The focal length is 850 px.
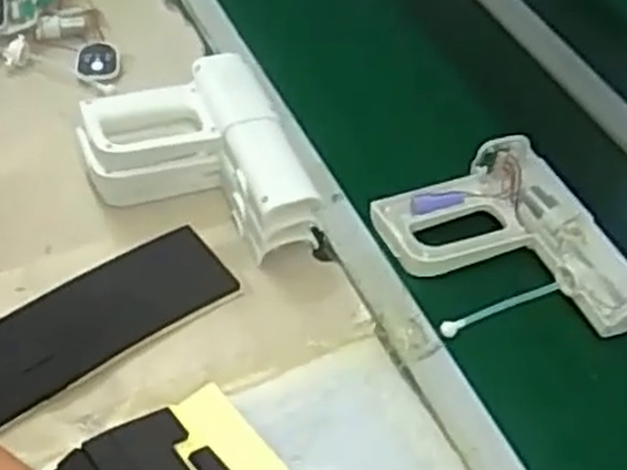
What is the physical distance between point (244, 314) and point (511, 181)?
29.0cm

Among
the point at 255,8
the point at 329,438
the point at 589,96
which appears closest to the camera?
the point at 329,438

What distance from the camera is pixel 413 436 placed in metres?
0.73

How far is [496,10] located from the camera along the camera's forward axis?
1195 millimetres

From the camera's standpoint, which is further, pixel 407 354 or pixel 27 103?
pixel 27 103

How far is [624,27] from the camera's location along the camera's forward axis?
1444 mm

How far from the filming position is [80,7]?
0.98 meters

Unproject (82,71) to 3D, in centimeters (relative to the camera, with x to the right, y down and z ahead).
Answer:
(-26.5, -18.9, 95.8)

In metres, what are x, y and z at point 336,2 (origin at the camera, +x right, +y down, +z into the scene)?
(0.035, -0.357, 1.315)

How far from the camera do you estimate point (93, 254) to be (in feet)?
2.70

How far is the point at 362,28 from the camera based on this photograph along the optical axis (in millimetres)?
1343

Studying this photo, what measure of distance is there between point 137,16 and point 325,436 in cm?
57.9

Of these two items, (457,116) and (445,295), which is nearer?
(445,295)

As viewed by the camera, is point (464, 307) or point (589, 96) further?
point (589, 96)

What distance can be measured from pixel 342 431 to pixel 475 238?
23.4 centimetres

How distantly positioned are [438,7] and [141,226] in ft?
2.11

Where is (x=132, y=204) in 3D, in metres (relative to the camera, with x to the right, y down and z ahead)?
(-0.174, -0.029, 0.808)

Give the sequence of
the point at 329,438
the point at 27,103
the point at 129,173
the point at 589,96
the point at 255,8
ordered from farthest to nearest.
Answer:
1. the point at 255,8
2. the point at 589,96
3. the point at 27,103
4. the point at 129,173
5. the point at 329,438

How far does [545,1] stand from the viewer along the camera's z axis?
1.46 meters

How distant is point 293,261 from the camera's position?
0.81 meters

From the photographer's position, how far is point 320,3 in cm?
133.4

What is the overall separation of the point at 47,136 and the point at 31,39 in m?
0.14
